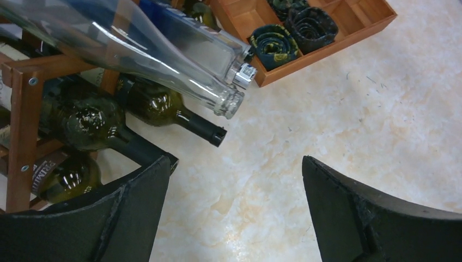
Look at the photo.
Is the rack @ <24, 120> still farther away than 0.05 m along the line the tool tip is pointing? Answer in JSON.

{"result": true}

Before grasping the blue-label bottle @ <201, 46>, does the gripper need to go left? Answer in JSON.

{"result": true}

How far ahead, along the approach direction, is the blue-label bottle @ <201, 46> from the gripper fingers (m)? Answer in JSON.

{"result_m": 0.189}

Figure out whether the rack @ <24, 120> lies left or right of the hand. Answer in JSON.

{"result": "left"}

